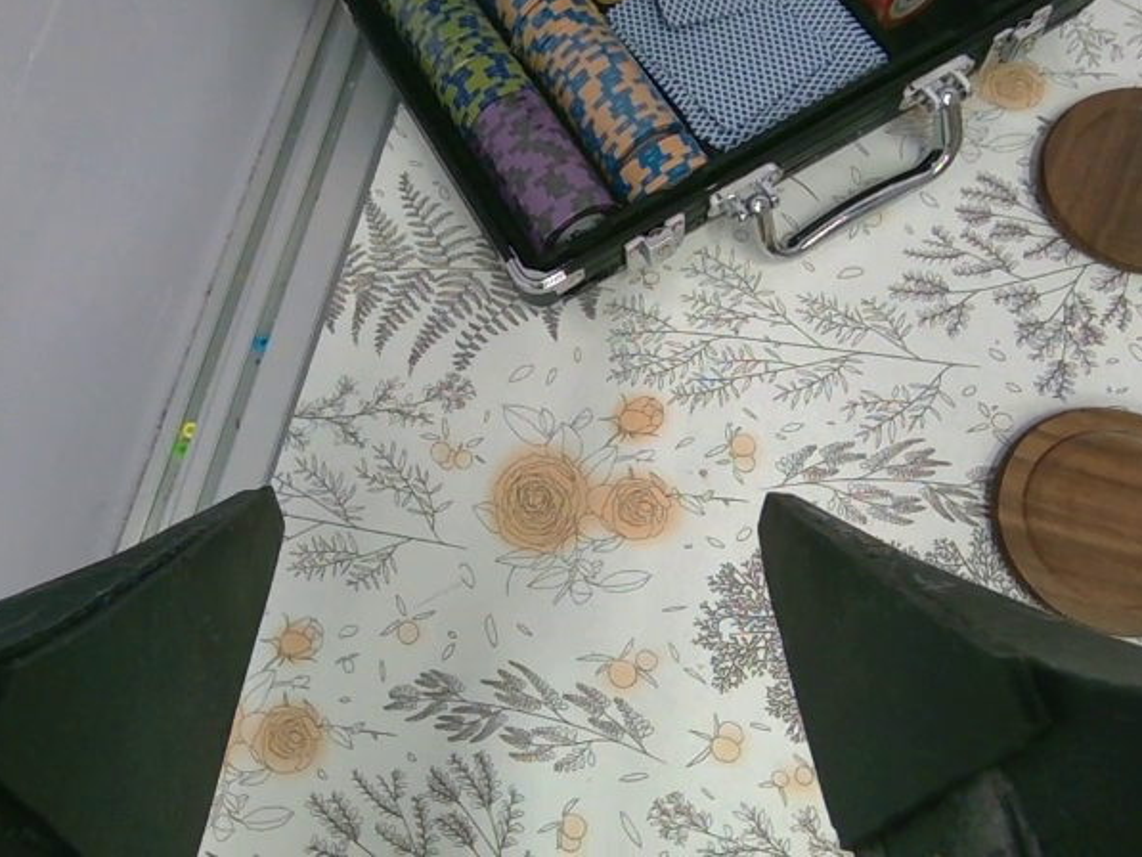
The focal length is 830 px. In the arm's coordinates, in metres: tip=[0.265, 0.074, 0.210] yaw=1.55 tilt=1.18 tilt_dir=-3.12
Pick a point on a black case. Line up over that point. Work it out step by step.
Black case: at (988, 16)
Going straight down, the gripper lands at: (573, 597)
Error right in the picture ≈ 0.181 m
Error up in the picture ≈ 0.233 m
Picture right, in the arm's axes = (cos(yaw), sin(yaw)) = (cos(1.55), sin(1.55)) = (0.021, 1.000)
Picture up, in the arm's axes = (-sin(yaw), cos(yaw)) = (-1.000, 0.021)
Move = error right · picture right + error up · picture up = 0.181 · (0.021, 1.000) + 0.233 · (-1.000, 0.021) = (-0.229, 0.186) m
New position = tip + move = (0.265, 0.074) + (-0.229, 0.186) = (0.036, 0.260) m
Distance to move = √((-0.229)² + 0.186²) = 0.295 m
Already lined up (within 0.02 m)? 0.295 ≥ 0.02, so no
